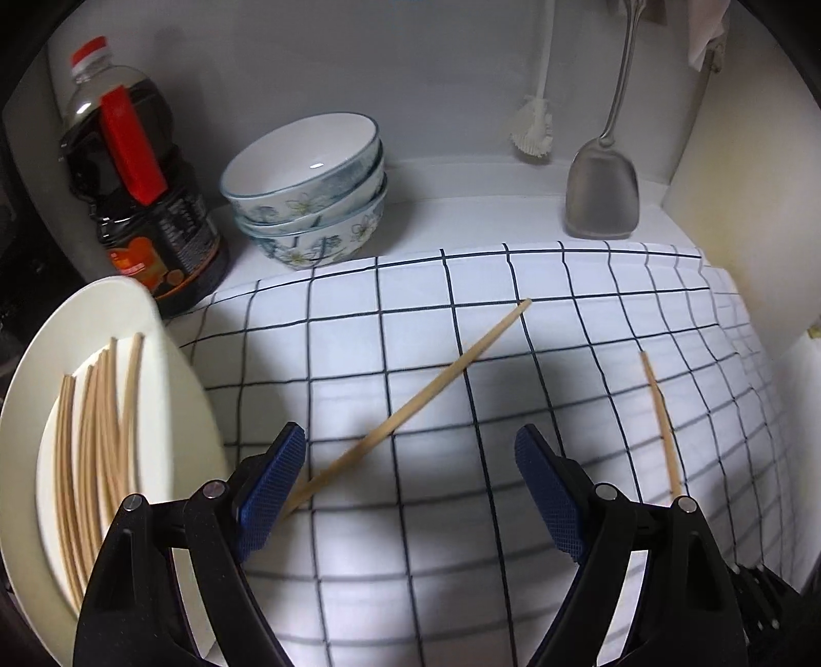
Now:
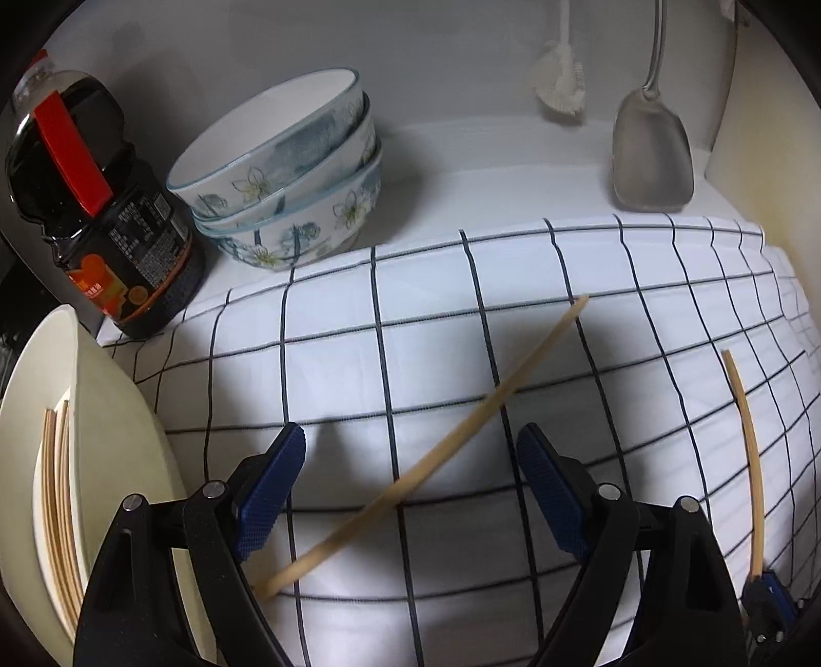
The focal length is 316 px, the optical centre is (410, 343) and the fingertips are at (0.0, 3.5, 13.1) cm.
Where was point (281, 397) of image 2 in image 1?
[306, 360]
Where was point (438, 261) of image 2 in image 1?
[424, 269]
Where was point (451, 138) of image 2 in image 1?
[441, 171]
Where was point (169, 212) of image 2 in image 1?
[206, 210]
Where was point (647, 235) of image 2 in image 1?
[586, 257]
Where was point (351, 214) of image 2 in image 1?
[363, 232]
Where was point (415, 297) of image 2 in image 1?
[407, 294]
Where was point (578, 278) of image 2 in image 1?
[524, 287]
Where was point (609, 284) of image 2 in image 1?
[550, 292]
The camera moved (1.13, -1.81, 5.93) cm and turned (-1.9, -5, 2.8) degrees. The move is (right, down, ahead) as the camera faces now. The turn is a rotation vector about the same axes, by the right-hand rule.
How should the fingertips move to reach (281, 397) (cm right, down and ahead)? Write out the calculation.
Match in image 1: (306, 360)
Lens distortion: small
With the camera's turn undone = (306, 360) rotated by (1.9, 5, -2.8) degrees = (337, 353)
Parallax in x = 337 - 281 = 56 px
Pixels from centre = 337 - 410 = -73 px
Depth = (focal length * move right - pixels from centre * move ahead) / parallax = (316 * 1.13 - (-73) * 5.93) / 56 = (357.08 - (-432.89)) / 56 = 789.97 / 56 = 14.1 cm
Right of the camera ≈ -6.2 cm
Down from the camera ≈ 2.6 cm
From the fingertips = (right, down, depth) - fingertips = (-6.2, 2.6, 14.1) - (0.0, 3.5, 13.1) = (-6.2, -0.9, 1.0) cm
Between the fingers? no
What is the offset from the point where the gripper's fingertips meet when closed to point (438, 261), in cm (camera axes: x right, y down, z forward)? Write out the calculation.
Match in image 1: (424, 269)
Lens distortion: too large to triangulate
Estimated depth ≈ 14.8 cm
Right of the camera = (x - centre x) * depth / focal length = (438 - 410) * 14.8 / 316 = 1.3 cm
Down from the camera = (y - centre y) * depth / focal length = (261 - 343) * 14.8 / 316 = -3.8 cm
From the fingertips = (right, down, depth) - fingertips = (1.3, -3.8, 14.8) - (0.0, 3.5, 13.1) = (1.3, -7.3, 1.7) cm
Between the fingers? no
